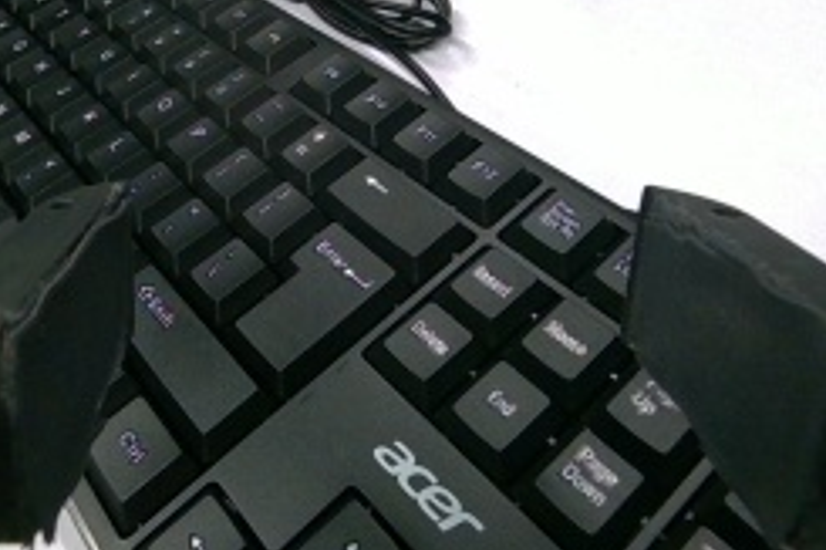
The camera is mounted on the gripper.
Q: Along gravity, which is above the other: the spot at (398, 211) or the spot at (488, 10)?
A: spot at (398, 211)
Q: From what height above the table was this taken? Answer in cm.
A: 15.1
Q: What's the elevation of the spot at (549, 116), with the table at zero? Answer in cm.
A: 0.0
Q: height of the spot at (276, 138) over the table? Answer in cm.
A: 2.0
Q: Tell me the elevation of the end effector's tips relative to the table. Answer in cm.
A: 6.6
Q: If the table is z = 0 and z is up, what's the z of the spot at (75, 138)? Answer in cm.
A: 1.9
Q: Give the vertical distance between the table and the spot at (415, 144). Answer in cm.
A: 2.2
